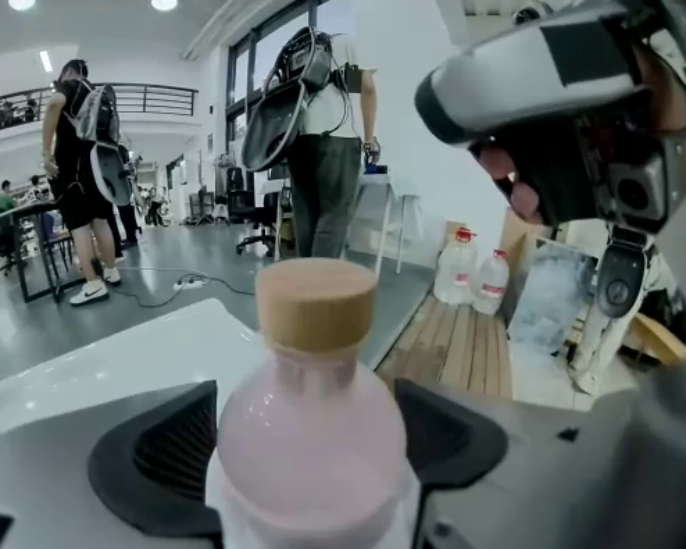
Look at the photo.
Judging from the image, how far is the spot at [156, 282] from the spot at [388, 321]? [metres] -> Roughly 1.75 m.
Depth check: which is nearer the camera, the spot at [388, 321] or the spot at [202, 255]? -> The spot at [388, 321].
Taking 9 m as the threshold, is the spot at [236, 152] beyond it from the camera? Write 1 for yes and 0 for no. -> 0
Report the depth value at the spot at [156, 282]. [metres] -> Roughly 1.27 m.
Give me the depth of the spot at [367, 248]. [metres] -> Roughly 2.56 m.
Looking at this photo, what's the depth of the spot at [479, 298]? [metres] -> Roughly 1.74 m.
